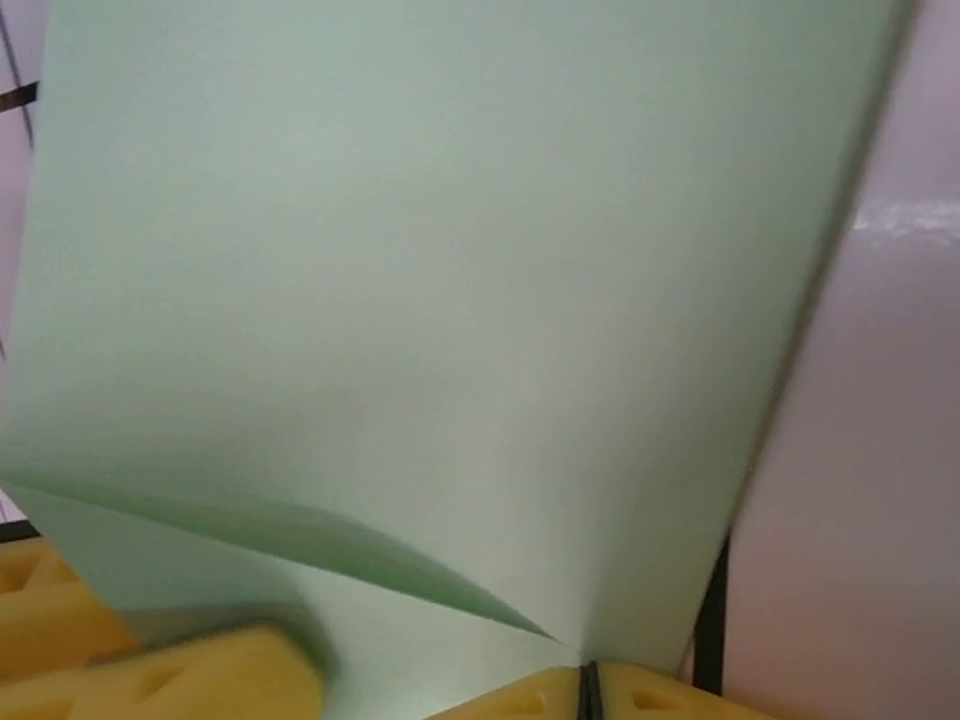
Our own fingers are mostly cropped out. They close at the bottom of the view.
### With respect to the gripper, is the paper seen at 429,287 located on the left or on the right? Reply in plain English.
With respect to the fingers, the paper seen at 429,287 is located on the left.

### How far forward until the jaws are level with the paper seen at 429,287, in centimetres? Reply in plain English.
The fingertips would draw level with the paper seen at 429,287 after a forward move of 2 centimeters.

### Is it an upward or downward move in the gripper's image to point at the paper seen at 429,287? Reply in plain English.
Aiming the end effector at the paper seen at 429,287 requires, in the camera image, a move up.

